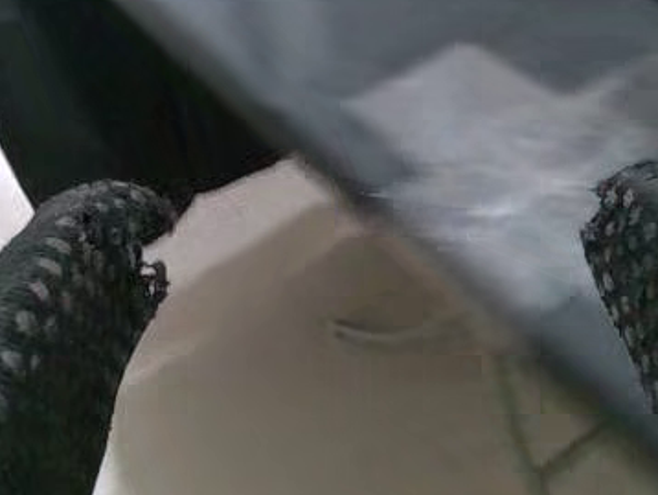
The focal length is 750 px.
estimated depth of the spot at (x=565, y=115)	24.6 centimetres
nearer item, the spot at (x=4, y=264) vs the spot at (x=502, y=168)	The spot at (x=4, y=264)
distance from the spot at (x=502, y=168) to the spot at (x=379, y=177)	3.9 centimetres
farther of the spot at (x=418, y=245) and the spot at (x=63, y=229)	The spot at (x=418, y=245)
